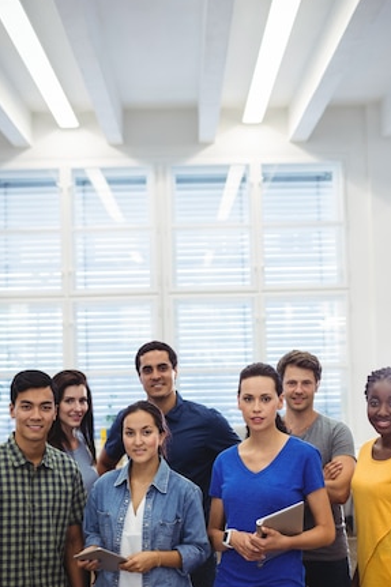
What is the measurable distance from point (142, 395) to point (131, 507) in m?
5.21

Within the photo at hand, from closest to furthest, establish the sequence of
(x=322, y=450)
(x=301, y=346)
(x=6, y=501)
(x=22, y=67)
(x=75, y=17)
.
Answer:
(x=6, y=501), (x=322, y=450), (x=75, y=17), (x=22, y=67), (x=301, y=346)

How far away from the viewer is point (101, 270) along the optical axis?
7.59 metres

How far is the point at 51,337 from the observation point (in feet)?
24.7

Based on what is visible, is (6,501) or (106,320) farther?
(106,320)

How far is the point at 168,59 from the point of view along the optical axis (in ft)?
20.6

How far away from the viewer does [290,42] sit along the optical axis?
592 cm

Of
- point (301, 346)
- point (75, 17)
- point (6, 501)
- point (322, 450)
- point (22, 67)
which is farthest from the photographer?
point (301, 346)

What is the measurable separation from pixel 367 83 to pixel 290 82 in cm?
80

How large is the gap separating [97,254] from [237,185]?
5.57 ft

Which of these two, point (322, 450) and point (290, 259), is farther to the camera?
point (290, 259)

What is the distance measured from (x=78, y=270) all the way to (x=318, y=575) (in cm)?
553

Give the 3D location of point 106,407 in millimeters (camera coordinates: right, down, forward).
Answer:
(-950, 1230, 7470)

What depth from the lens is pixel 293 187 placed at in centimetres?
769

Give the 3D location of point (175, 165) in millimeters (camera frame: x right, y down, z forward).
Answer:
(-217, -1372, 7552)

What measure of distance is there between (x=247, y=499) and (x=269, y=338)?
5395mm

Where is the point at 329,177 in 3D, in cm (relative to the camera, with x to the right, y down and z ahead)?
(148, -128, 773)

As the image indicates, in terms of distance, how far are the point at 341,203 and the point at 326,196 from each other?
0.73 ft

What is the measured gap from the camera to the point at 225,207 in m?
7.65

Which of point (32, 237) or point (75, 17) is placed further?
point (32, 237)

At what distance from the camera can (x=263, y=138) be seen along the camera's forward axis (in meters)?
7.54

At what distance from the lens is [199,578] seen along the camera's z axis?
282cm

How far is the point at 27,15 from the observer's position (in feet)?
17.0
